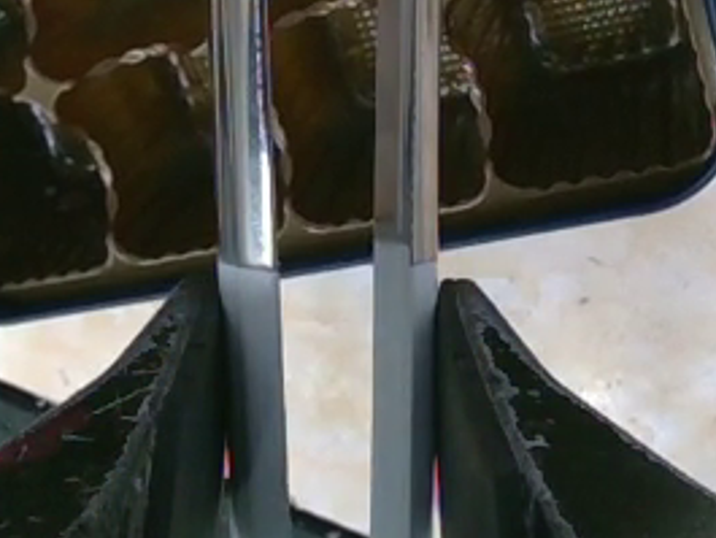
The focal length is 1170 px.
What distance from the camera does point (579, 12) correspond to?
0.756ft

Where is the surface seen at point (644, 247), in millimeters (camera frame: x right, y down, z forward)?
(69, -6, 284)

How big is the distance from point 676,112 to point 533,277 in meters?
0.089

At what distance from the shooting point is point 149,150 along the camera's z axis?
264mm

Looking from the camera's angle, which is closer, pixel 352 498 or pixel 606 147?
pixel 606 147

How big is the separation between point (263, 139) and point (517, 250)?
0.163m

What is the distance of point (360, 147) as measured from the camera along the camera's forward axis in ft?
0.822

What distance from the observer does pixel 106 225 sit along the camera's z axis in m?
0.259

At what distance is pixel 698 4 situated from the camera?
19.2cm

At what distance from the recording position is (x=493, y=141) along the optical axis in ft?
0.741

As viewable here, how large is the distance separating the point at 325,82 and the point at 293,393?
0.116 m

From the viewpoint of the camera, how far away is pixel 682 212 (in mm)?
276

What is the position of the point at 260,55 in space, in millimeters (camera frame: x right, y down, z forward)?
(-11, -25, 136)

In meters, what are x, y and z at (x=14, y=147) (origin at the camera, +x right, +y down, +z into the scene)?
(-0.083, -0.030, 0.282)

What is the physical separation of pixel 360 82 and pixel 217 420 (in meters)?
0.157

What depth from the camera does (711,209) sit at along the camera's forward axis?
27.3 centimetres

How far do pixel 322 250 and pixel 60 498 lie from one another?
160 millimetres

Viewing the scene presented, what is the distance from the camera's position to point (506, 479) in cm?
8.6

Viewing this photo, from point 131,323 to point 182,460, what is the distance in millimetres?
252
